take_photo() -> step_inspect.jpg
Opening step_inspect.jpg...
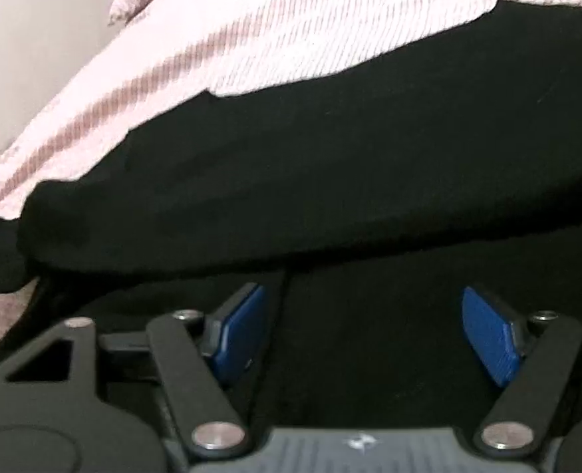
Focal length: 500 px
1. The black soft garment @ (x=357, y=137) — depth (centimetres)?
26.2
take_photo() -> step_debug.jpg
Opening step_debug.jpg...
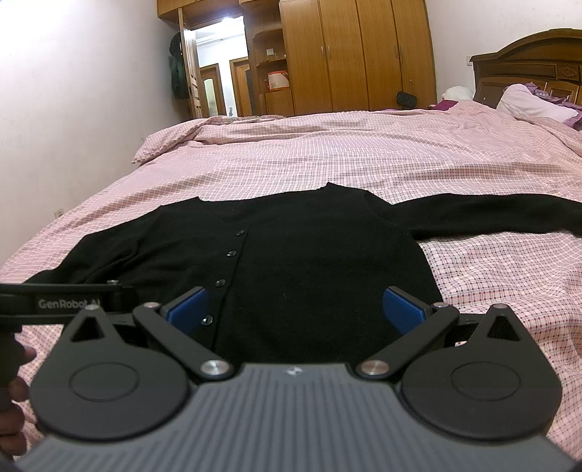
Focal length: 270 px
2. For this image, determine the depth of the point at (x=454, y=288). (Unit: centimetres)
21.1
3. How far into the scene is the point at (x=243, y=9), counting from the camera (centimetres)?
243.0
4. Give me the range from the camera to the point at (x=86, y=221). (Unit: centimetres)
47.0
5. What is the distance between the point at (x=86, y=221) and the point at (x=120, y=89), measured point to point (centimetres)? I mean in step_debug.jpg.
246.8
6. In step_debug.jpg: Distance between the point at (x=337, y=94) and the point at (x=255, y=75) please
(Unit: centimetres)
124.0
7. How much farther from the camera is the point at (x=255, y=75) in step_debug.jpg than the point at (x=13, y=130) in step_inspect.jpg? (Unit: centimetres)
130.7
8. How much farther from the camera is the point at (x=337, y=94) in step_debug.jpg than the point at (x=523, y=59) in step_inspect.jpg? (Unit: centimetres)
241.9
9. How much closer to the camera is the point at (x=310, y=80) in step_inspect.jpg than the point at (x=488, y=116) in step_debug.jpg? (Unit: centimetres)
59.0
